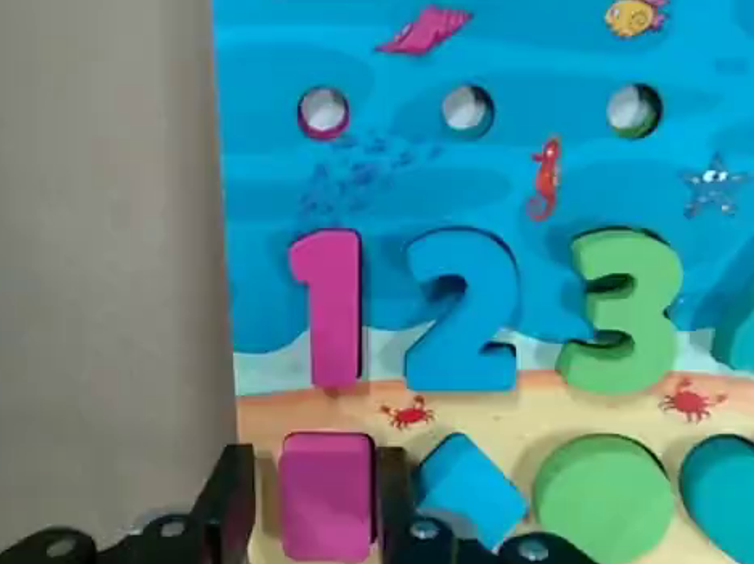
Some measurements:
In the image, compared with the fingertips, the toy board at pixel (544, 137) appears higher.
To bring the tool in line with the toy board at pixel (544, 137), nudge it right.
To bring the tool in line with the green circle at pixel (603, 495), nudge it right.
